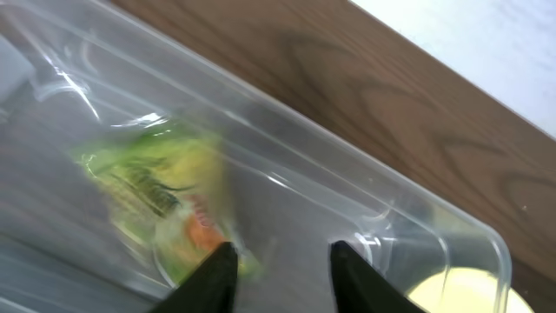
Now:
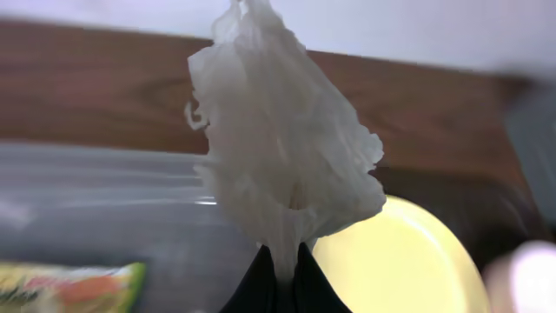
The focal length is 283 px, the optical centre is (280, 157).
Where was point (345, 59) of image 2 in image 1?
[484, 94]
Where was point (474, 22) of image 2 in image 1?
out of view
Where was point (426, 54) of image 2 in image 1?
out of view
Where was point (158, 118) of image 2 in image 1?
[276, 76]
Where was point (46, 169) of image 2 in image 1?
[142, 84]
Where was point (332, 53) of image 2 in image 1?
[474, 81]
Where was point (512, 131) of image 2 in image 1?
out of view
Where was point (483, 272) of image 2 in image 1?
out of view
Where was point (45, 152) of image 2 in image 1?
[147, 63]
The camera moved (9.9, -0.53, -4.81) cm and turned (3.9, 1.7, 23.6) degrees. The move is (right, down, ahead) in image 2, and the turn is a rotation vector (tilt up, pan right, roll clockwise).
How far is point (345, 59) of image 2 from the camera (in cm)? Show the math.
Same point in image 1: (484, 94)
Lens distortion: small
Without the rotation = (484, 94) rotated by (-3.9, -1.7, -23.6) degrees = (431, 43)
Parallax in x = 431 - 345 = 86 px
Pixels from centre = 431 - 280 = 151 px
Depth = (focal length * move right - pixels from centre * move ahead) / parallax = (283 * 9.9 - 151 * (-4.81)) / 86 = (2801.7 - (-726.31)) / 86 = 3528.01 / 86 = 41.0 cm
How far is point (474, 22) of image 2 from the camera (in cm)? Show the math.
Same point in image 1: out of view, so can't triangulate
Estimated depth: about 34.3 cm
